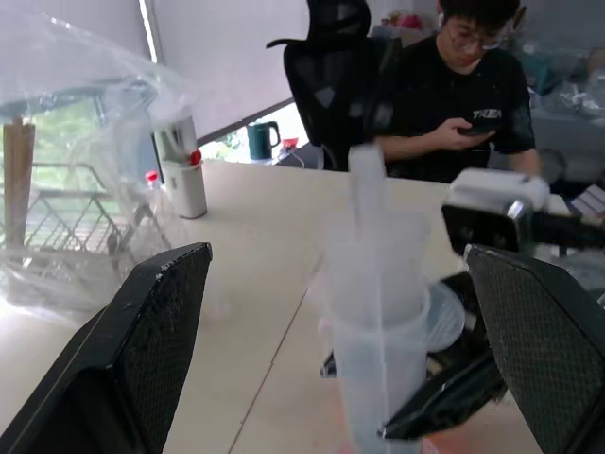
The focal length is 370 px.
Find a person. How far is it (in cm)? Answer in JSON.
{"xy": [453, 85], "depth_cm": 105.3}
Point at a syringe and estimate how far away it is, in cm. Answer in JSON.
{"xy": [378, 312], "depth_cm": 13.9}
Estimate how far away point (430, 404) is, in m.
0.146
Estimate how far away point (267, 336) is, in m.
0.417
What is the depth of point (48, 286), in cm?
37.2
